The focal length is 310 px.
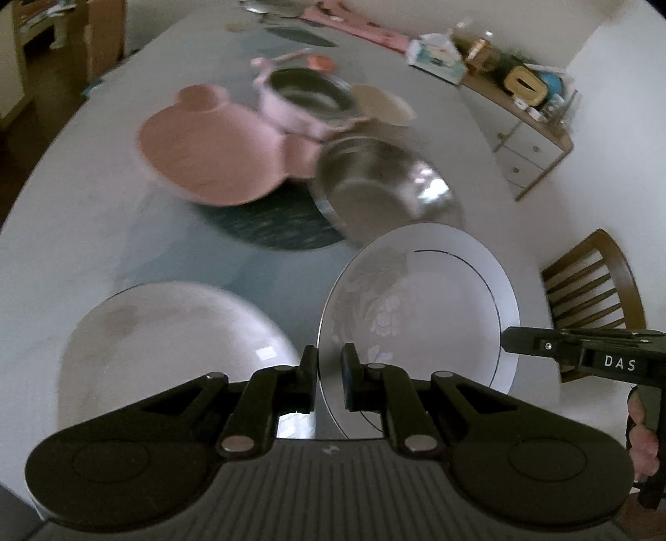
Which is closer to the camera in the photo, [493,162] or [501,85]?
[493,162]

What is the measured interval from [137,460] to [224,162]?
34.7 cm

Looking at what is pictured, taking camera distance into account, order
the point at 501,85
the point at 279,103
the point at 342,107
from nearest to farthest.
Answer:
the point at 279,103
the point at 342,107
the point at 501,85

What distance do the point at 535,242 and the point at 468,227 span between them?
3.097 ft

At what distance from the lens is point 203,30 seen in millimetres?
493

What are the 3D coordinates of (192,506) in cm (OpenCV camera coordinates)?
(-2.3, 3.9, 3.8)

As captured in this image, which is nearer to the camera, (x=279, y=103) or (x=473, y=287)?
(x=473, y=287)

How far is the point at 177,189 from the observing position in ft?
0.890

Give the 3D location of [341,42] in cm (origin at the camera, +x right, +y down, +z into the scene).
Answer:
(2.9, -60.7, 63.6)

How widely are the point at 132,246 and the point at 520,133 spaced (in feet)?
3.883

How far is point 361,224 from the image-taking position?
1.174 feet

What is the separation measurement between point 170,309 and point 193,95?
297 millimetres

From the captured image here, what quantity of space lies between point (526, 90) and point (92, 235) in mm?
1333

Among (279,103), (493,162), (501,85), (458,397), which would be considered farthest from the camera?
(501,85)

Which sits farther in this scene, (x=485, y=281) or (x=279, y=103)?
(x=279, y=103)

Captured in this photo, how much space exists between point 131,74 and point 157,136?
23.6 cm

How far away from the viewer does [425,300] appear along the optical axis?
0.193 m

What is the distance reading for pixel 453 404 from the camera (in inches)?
2.89

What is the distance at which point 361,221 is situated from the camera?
14.17 inches

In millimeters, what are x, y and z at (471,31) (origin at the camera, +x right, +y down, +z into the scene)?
(481, -840, 724)

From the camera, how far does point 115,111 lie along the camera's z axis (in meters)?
0.321

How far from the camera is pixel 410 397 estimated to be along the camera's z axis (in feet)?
0.264

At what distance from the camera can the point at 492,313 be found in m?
0.203
